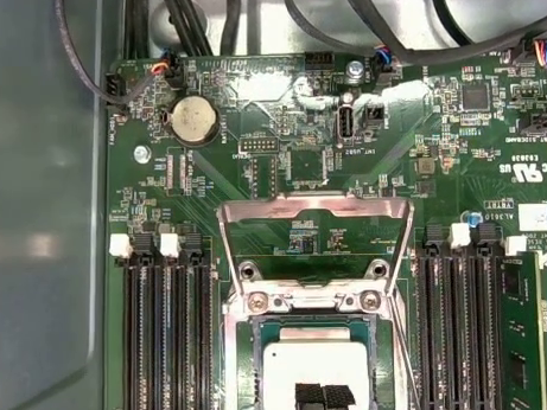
which one is more distant pixel 253,85 or pixel 361,2

pixel 253,85

Tell me how far it is between pixel 520,104 and pixel 158,98. (in cm)

15.9

Could you work out the distance between pixel 361,2 and pixel 253,85, in cm?

6.6

Estimate depth: pixel 449,295. (in cm)

19.3

how far is it pixel 449,295 to pixel 489,78
(in cm)

9.6

I'd like the distance from the camera to pixel 489,78. (in cm)

20.2

Tell me if pixel 520,104 is nearer to the camera than 40 centimeters. Return a boolean.

true

Range to pixel 158,98, in cm?

21.2

